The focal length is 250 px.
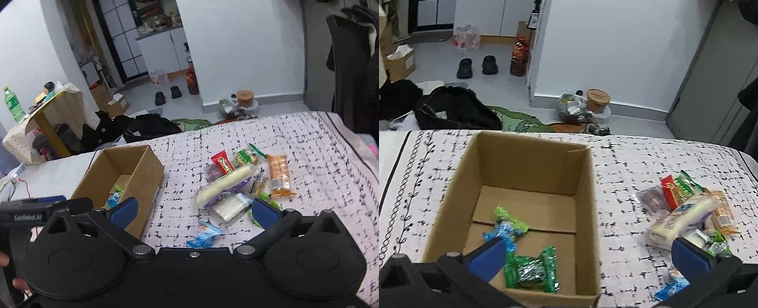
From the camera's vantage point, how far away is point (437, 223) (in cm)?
20.7

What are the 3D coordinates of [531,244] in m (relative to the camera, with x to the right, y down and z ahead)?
(-0.049, 0.116, 0.309)

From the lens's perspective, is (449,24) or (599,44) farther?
(449,24)

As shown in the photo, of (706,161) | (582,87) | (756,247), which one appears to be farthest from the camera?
(582,87)

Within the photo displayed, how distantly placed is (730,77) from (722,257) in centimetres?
139.0

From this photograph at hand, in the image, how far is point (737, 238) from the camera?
36.3 centimetres

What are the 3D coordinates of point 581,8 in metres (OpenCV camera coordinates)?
(0.047, -0.754, 1.139)

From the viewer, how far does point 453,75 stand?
5.398ft

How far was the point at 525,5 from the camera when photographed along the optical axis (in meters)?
2.097

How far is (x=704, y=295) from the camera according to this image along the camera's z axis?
0.190ft

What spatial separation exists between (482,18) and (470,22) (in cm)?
11.6

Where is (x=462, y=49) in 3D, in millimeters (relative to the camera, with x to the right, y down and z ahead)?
(-990, -983, 2047)

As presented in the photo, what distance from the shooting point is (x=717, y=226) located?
0.370m

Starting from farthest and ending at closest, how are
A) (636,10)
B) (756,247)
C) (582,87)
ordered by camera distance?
(582,87) → (636,10) → (756,247)

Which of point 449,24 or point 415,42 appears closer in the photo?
point 415,42

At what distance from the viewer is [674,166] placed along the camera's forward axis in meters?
0.490

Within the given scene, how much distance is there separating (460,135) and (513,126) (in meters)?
0.852

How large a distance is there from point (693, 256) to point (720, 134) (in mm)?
1344

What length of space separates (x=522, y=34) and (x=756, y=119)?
5.465 feet

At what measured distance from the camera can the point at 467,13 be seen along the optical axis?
6.622 feet

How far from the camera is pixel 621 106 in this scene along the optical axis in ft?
5.146

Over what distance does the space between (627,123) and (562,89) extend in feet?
1.519

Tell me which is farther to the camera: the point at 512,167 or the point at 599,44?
the point at 599,44
